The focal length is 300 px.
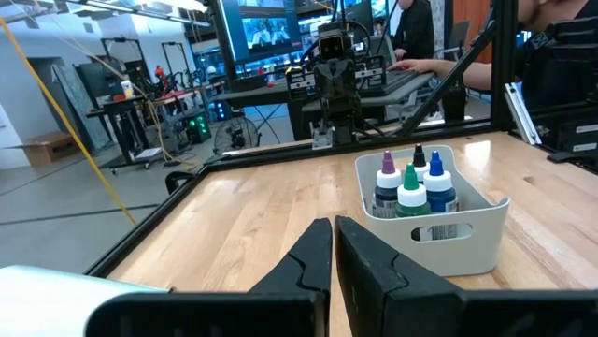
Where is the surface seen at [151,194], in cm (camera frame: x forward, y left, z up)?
(326.2, 162.0, -23.9)

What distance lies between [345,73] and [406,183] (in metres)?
0.31

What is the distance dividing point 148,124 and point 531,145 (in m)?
5.10

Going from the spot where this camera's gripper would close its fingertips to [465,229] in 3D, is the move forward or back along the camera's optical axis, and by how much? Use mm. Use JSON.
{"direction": "forward", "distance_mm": 202}

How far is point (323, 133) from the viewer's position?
2.842 feet

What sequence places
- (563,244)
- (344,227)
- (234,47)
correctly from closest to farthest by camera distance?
(344,227)
(563,244)
(234,47)

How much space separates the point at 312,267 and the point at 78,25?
20.214 feet

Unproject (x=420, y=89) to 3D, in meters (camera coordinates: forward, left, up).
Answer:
(1.183, -0.469, 0.324)

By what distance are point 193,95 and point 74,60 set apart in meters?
1.88

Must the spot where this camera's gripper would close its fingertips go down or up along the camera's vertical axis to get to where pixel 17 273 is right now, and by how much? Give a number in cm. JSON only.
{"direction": "down", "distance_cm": 4.7}

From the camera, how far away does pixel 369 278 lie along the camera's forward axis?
0.07 metres

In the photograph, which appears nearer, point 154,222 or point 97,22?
point 154,222

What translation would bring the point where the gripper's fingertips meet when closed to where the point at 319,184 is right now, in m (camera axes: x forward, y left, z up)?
(0.513, -0.026, -0.007)

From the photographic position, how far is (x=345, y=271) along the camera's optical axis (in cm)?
9.1

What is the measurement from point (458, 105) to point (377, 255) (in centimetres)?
86.3

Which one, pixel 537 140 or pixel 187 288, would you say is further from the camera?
pixel 537 140

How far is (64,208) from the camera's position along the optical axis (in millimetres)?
3306

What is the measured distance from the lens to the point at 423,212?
0.31m

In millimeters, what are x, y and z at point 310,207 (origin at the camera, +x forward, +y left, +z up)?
(537, -16, -62)

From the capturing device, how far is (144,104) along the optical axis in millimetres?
4455

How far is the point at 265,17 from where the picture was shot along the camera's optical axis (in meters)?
1.47

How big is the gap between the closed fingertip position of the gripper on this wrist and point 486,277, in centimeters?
29.7

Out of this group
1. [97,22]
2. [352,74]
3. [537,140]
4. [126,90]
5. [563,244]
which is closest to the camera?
[563,244]

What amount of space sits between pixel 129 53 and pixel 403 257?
18.395ft

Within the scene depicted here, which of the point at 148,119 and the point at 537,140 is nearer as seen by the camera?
the point at 537,140

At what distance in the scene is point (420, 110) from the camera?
72.8 cm

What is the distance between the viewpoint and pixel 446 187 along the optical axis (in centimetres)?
32.2
